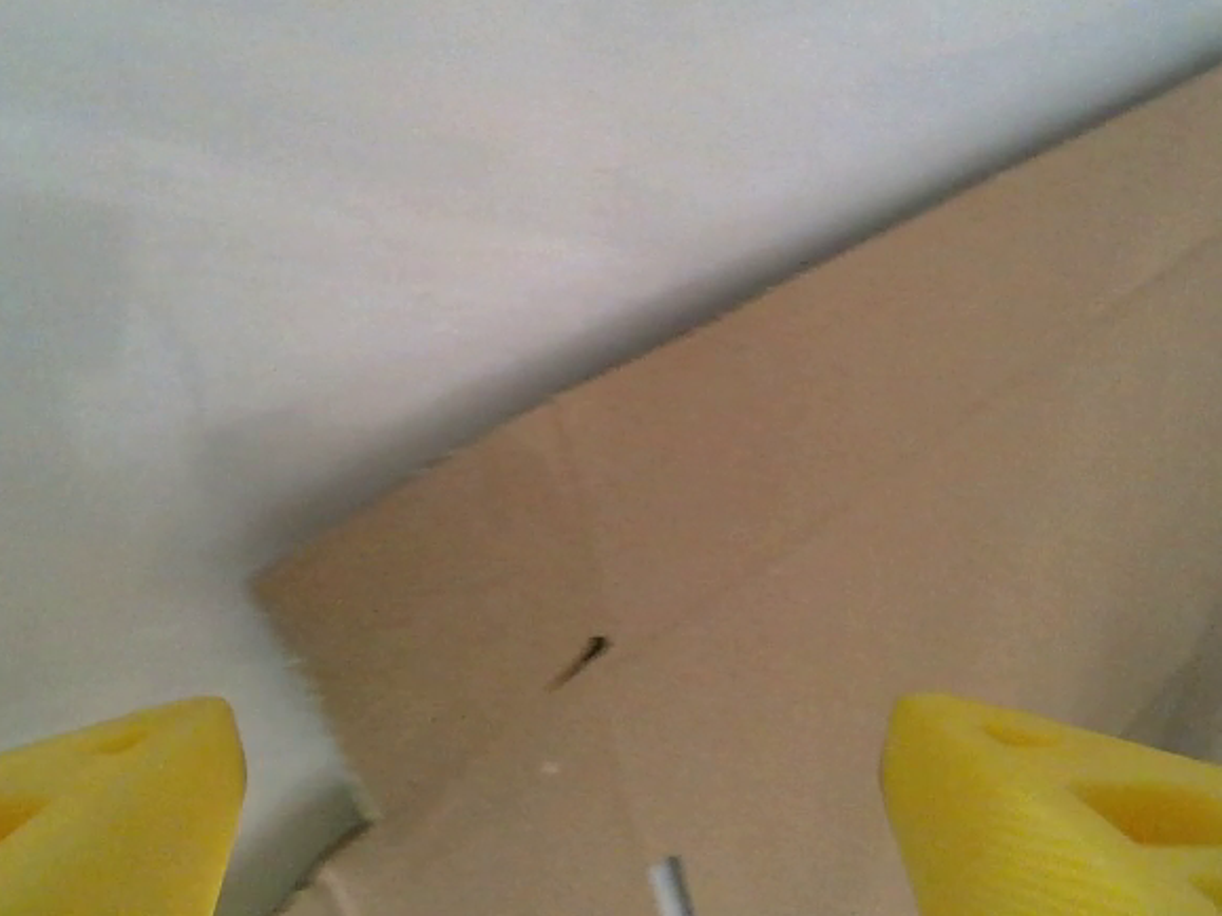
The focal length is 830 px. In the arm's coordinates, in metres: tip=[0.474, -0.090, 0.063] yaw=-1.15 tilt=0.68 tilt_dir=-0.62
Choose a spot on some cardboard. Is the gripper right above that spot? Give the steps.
Cardboard: pixel (933, 467)
Going straight down, the gripper lands at: (410, 632)
Error right in the picture ≈ 0.137 m
Error up in the picture ≈ 0.011 m
Picture right, in the arm's axes = (cos(yaw), sin(yaw)) = (cos(-1.15), sin(-1.15)) = (0.408, -0.913)
Picture up, in the arm's axes = (-sin(yaw), cos(yaw)) = (0.913, 0.408)
Move = error right * picture right + error up * picture up = 0.137 * (0.408, -0.913) + 0.011 * (0.913, 0.408) = (0.066, -0.121) m
New position = tip + move = (0.474, -0.090) + (0.066, -0.121) = (0.540, -0.211) m
Length of the move = sqrt(0.066^2 + (-0.121)^2) = 0.138 m
Lined up (within 0.02 m)? 0.138 >= 0.02, so no
